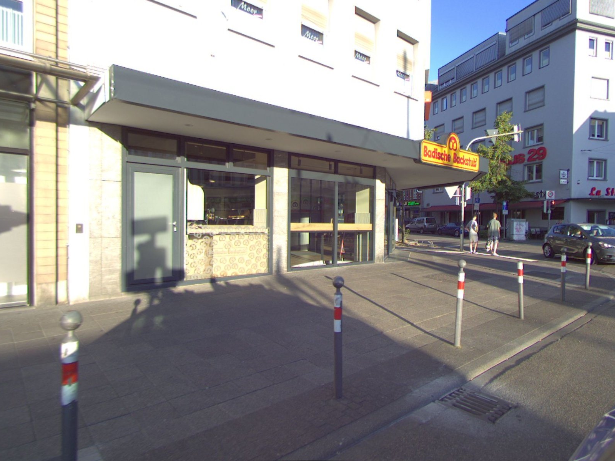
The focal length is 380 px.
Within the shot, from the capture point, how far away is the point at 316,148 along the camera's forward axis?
841 cm

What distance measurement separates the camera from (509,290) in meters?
7.80

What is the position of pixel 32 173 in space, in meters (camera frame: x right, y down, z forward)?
(-4.21, -0.83, 5.86)

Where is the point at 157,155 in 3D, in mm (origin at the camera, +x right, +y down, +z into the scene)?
(-3116, -1499, 7928)

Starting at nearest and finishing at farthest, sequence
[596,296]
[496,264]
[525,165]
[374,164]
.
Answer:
[596,296] → [374,164] → [496,264] → [525,165]

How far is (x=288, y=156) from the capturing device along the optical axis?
28.4 feet

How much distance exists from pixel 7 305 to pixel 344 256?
9.28 m

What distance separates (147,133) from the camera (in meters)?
6.73

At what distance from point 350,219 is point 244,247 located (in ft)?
15.7

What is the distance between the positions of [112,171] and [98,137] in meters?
0.54

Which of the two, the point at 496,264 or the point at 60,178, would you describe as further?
the point at 496,264

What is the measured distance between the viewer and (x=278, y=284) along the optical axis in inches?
293

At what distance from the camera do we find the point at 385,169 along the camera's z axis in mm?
10945

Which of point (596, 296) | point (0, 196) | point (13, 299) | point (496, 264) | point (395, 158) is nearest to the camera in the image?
point (0, 196)

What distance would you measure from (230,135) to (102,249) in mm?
2916

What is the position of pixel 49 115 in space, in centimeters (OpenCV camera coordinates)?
(-389, -167, 577)

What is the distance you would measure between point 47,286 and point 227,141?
3898 mm

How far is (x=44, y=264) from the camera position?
579 centimetres

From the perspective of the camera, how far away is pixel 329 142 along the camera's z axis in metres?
7.72

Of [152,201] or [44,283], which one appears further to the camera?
[152,201]

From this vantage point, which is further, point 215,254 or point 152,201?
point 215,254

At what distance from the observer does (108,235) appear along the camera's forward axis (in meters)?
6.32

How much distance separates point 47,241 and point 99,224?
740 mm
